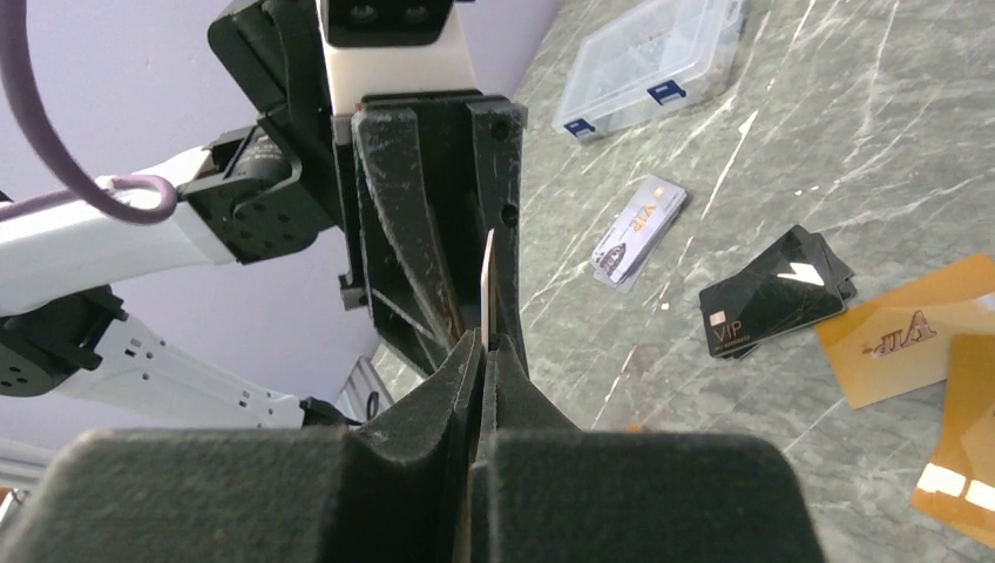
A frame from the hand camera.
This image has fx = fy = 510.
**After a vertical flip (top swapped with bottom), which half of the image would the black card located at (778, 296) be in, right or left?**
Right.

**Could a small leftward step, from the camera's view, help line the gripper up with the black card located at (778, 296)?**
No.

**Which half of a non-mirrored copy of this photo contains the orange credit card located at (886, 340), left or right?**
Right.

